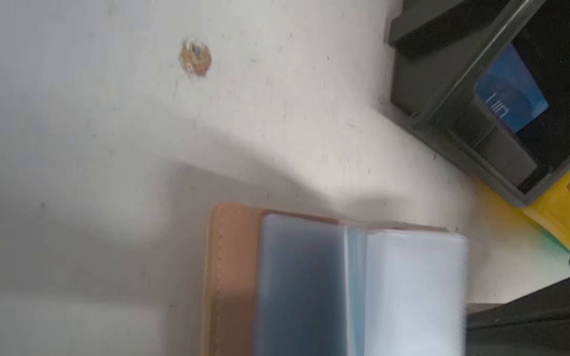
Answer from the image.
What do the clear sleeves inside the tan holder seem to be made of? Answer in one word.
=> Plastic
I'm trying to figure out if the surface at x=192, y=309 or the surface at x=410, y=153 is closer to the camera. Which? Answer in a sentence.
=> That's the surface at x=192, y=309.
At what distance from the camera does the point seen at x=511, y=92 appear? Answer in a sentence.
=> It's about 18.8 cm away.
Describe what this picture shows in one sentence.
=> A tan holder with clear sleeves lies open on a scuffed white surface, near a dark piece with something blue inside and a bit of yellow at the right edge.
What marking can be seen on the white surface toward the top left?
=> A brown chipped spot
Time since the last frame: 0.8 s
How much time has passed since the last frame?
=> It has been 0.8 s since the last frame.
